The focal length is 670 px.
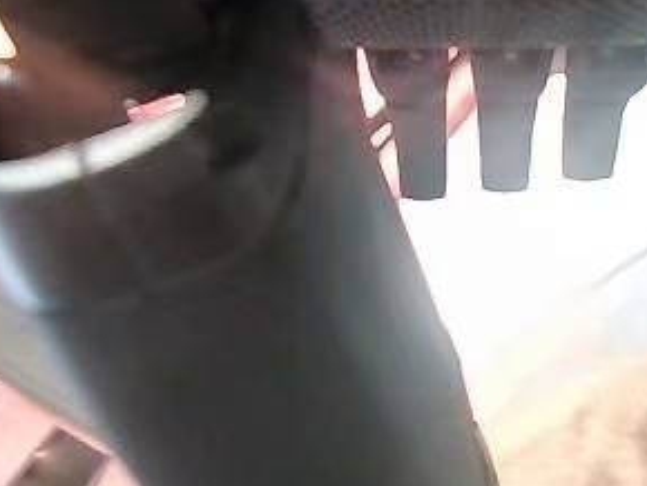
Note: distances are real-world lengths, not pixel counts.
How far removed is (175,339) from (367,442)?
0.024m

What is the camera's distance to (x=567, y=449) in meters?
0.248

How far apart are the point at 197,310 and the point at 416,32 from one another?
0.131ft

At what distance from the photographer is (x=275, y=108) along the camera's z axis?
0.199 ft

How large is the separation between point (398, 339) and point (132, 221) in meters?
0.029

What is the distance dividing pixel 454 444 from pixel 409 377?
0.015m

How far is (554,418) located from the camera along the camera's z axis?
0.870 ft

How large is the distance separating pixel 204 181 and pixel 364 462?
37 millimetres

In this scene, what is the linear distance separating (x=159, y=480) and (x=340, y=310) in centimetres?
2.7

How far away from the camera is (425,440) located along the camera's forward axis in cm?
7.8

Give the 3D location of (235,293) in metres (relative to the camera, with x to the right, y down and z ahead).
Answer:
(-0.008, 0.005, 0.064)

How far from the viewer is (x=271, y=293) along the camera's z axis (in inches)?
2.55

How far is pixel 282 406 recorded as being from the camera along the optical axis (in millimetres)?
71

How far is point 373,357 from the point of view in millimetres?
71

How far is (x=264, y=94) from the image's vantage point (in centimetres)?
6.0

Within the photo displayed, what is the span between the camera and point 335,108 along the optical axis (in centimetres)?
6.4

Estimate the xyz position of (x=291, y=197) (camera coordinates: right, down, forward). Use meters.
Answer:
(-0.003, -0.004, 0.062)

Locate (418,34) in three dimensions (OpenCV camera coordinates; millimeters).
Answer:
(11, -25, 78)
